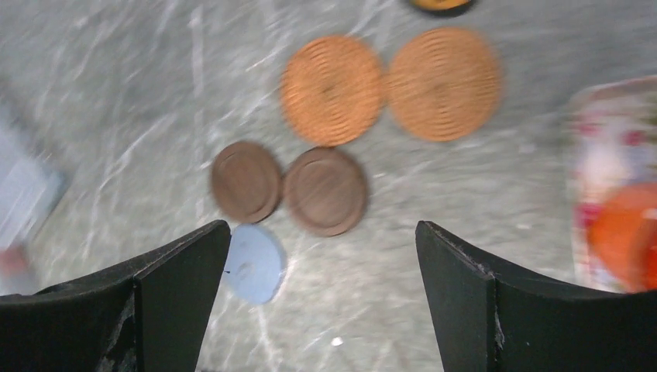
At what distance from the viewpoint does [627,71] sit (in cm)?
26.1

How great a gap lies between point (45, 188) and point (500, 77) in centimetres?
54.5

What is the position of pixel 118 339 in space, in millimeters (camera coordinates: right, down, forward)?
(-48, 35, 74)

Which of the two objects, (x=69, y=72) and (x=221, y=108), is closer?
(x=221, y=108)

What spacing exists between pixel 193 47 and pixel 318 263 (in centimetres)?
28.0

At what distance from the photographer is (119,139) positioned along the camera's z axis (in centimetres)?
42.5

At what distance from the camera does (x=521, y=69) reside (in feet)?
0.93

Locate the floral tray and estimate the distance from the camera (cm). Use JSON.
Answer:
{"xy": [612, 147], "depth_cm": 26.4}

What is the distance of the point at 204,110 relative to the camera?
38.3 cm

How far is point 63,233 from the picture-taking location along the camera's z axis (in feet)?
1.55

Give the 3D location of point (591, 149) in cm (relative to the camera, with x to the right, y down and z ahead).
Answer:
(20.8, -2.9, 26.9)

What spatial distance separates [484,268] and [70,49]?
560 mm

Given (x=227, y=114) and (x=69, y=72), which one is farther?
(x=69, y=72)

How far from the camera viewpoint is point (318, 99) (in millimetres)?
334

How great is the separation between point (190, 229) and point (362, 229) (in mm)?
213

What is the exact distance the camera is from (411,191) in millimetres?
319

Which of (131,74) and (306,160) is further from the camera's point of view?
(131,74)

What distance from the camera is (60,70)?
448 millimetres
